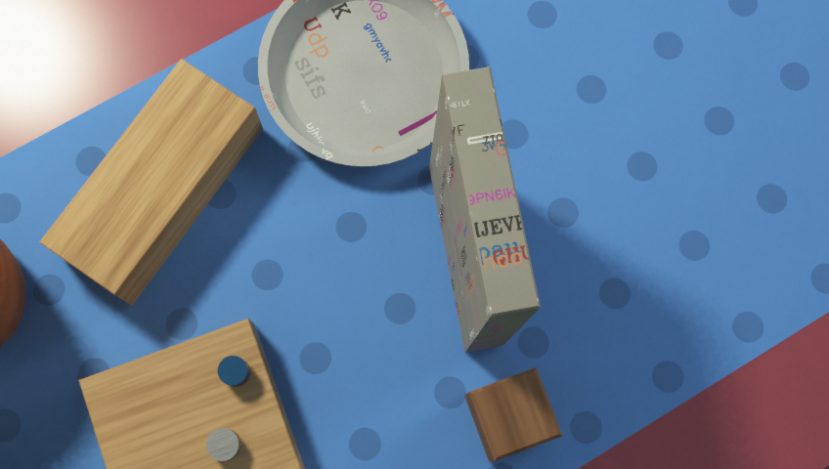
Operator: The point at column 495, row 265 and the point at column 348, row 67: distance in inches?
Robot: 7.3
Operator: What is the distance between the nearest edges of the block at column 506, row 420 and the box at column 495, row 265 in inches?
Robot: 0.6
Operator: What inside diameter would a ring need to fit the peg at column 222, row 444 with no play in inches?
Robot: 0.6
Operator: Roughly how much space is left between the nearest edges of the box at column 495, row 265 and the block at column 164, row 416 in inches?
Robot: 3.5
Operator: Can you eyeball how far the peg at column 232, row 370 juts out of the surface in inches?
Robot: 0.4
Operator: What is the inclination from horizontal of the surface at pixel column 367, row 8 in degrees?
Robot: 0
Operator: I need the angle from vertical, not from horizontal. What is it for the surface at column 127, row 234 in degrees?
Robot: 90
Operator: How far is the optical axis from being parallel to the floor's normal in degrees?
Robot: 12
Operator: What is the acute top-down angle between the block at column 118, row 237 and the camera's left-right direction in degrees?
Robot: 56
